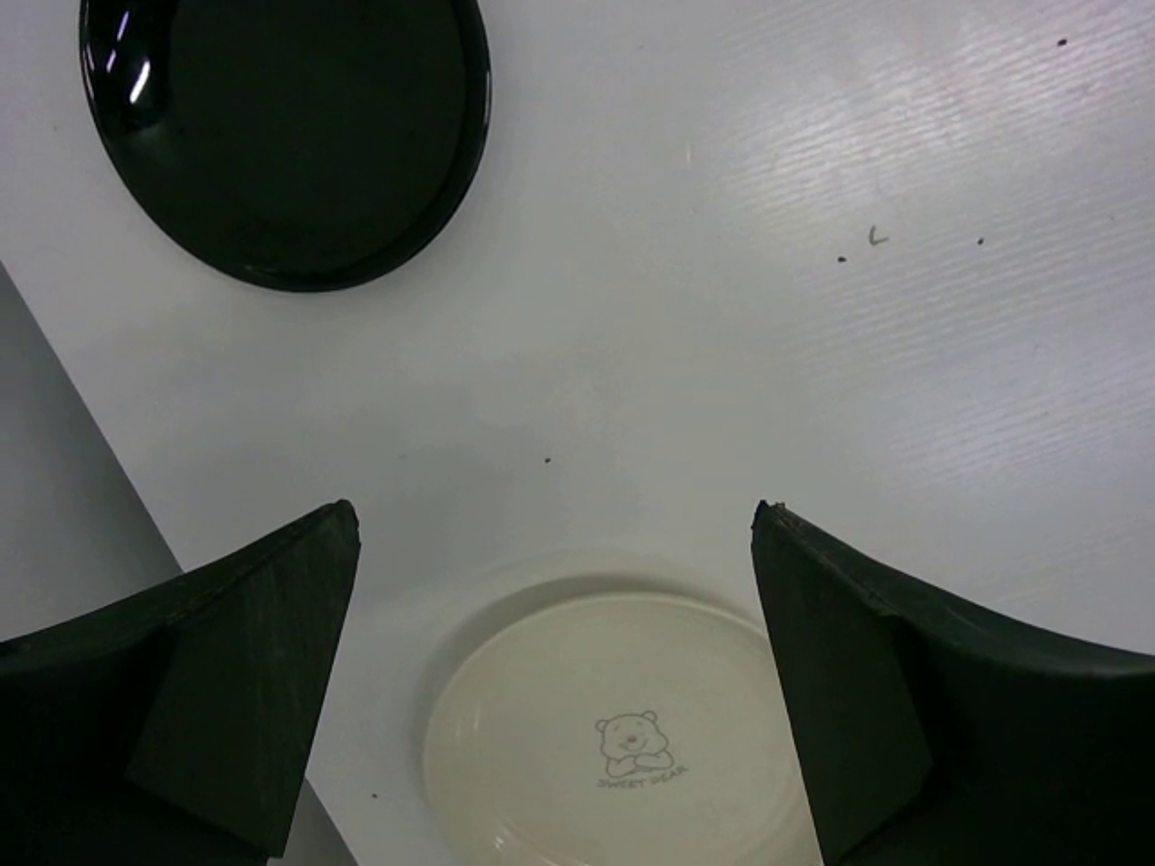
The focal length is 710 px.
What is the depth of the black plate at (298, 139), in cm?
26.9
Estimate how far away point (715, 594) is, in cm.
32.0
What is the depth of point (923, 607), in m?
0.089
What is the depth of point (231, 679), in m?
0.097
